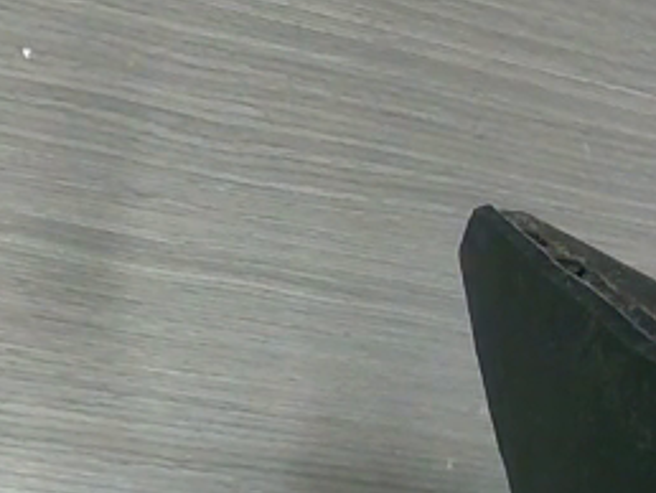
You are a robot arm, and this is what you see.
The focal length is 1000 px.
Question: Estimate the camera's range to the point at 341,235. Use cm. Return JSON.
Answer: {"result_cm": 36.6}

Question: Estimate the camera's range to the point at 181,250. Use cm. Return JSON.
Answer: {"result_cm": 34.2}

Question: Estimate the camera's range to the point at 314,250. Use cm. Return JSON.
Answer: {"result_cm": 36.1}

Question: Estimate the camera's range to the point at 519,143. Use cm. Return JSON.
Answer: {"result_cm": 39.9}

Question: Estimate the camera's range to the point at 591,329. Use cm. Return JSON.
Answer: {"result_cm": 11.0}

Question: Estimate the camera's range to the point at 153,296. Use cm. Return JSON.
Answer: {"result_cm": 33.7}

